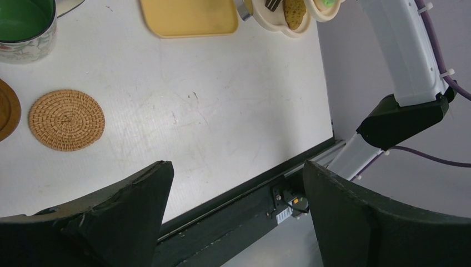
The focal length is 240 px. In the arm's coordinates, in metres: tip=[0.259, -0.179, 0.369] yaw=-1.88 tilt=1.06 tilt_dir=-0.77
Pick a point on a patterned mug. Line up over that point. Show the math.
Patterned mug: at (28, 16)
Spot straight below the gripper: (114, 148)
Gap right in the picture ~ -0.119 m
Gap up in the picture ~ 0.196 m
Picture right, in the arm's axes = (cos(yaw), sin(yaw)) = (cos(-1.88), sin(-1.88)) = (-0.304, -0.953)
Picture up, in the arm's axes = (-sin(yaw), cos(yaw)) = (0.953, -0.304)
Move = gap right * picture right + gap up * picture up = -0.119 * (-0.304, -0.953) + 0.196 * (0.953, -0.304) = (0.223, 0.054) m
New position = tip + move = (0.259, -0.179) + (0.223, 0.054) = (0.482, -0.125) m
Length of the move = sqrt(0.223**2 + 0.054**2) = 0.229 m
Lined up to begin with (within 0.02 m)? 0.229 >= 0.02, so no
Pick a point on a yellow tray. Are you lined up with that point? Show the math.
Yellow tray: at (177, 18)
Spot straight below the gripper: (114, 148)
Gap right in the picture ~ 0.109 m
Gap up in the picture ~ 0.264 m
Picture right, in the arm's axes = (cos(yaw), sin(yaw)) = (cos(-1.88), sin(-1.88)) = (-0.304, -0.953)
Picture up, in the arm's axes = (-sin(yaw), cos(yaw)) = (0.953, -0.304)
Move = gap right * picture right + gap up * picture up = 0.109 * (-0.304, -0.953) + 0.264 * (0.953, -0.304) = (0.218, -0.184) m
New position = tip + move = (0.259, -0.179) + (0.218, -0.184) = (0.477, -0.363) m
Length of the move = sqrt(0.218**2 + (-0.184)**2) = 0.285 m
Lined up (within 0.02 m)? 0.285 >= 0.02, so no
